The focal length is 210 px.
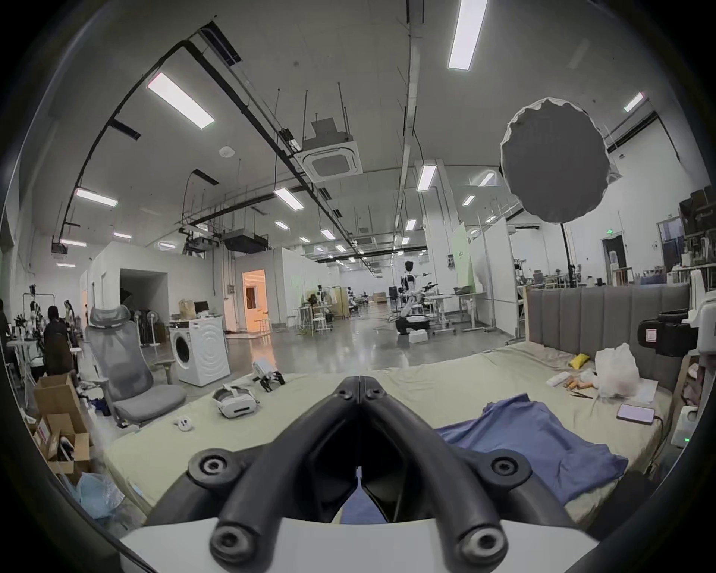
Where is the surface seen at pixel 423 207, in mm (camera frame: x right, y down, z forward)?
(2135, -2630, 6460)

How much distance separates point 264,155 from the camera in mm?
4909

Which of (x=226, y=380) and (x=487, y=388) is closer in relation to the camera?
(x=487, y=388)

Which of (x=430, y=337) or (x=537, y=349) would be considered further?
(x=430, y=337)

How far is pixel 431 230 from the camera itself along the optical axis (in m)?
6.23

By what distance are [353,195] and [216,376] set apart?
7528mm

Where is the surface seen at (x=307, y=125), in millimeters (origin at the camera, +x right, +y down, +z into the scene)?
(-1299, -4072, 4209)

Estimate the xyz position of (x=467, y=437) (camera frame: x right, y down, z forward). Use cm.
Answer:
(32.2, 44.5, 46.5)

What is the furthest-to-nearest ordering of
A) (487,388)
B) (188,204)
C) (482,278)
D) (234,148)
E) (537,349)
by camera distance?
(188,204) → (234,148) → (482,278) → (537,349) → (487,388)

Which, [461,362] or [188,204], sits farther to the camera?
[188,204]

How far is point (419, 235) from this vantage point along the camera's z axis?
7901 mm

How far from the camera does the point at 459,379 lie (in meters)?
0.90

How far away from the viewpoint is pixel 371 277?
7934 mm

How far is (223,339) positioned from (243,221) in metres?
5.90

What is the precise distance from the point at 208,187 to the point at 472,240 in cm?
819.6

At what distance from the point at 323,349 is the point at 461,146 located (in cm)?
690.4

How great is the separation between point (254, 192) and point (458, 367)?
7.75 meters

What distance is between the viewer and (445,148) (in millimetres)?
5328

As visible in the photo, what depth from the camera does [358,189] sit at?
24.391 feet

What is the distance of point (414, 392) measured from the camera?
863 millimetres

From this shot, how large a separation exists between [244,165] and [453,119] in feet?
19.92

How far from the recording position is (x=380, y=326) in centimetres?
585.7

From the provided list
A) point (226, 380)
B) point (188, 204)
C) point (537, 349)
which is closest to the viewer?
point (537, 349)
